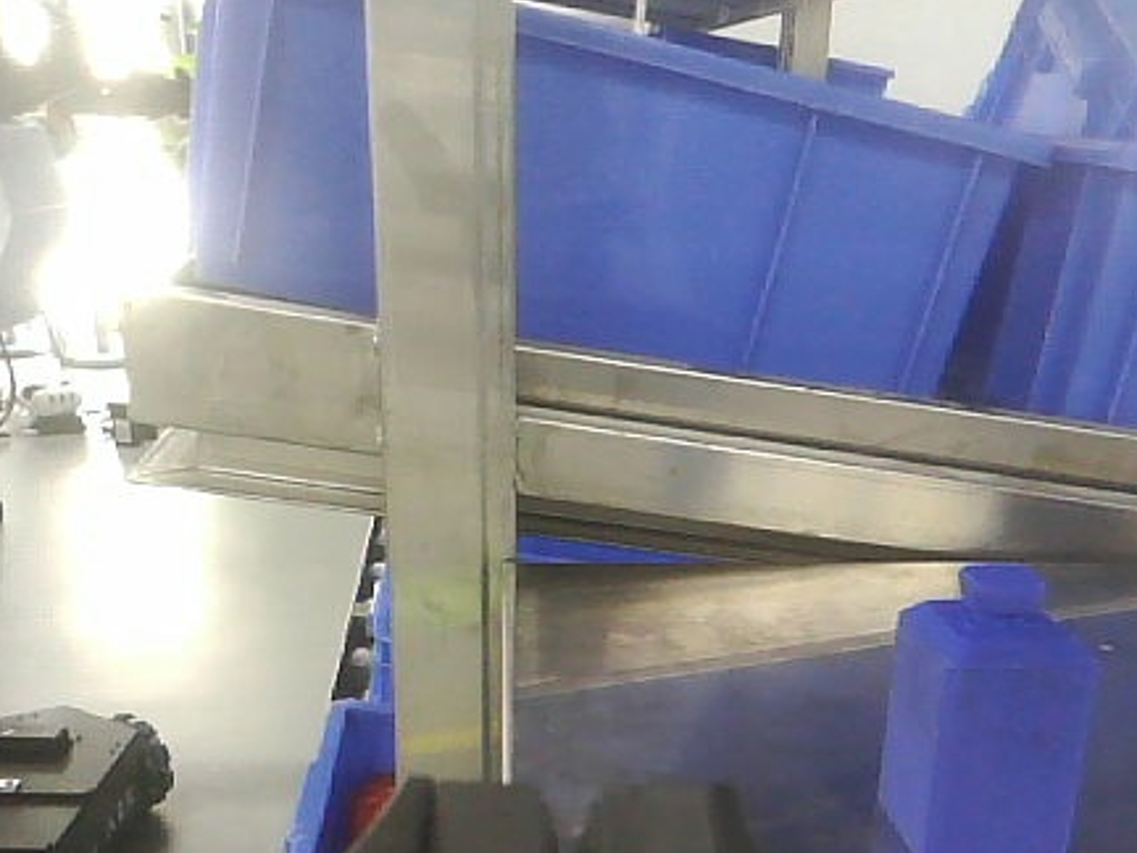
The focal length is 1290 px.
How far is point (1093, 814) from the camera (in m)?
0.428
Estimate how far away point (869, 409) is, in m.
0.689
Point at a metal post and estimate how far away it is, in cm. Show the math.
Pixel: (440, 48)
Endpoints: (382, 387), (511, 386)
Size in the image = sqrt((511 - 382)^2 + (387 - 386)^2) = 129 px
Physical size: about 6.1 cm
Distance from the camera = focal length * physical size / size in the image = 1290 * 6.1 / 129 = 61.0 cm
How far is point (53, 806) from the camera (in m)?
1.655
